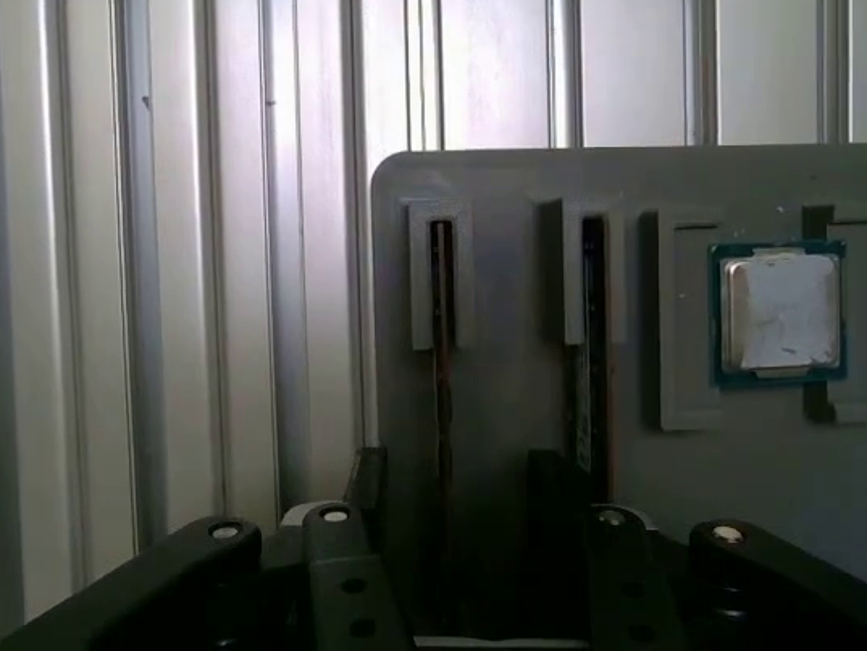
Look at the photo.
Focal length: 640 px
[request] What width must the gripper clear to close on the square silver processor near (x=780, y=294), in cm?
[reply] 3.2 centimeters
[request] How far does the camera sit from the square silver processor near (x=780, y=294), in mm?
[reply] 163 millimeters
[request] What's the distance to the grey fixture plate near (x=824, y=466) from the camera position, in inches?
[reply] 7.0 inches
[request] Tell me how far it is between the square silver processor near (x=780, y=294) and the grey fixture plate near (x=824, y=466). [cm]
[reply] 5.5 centimeters
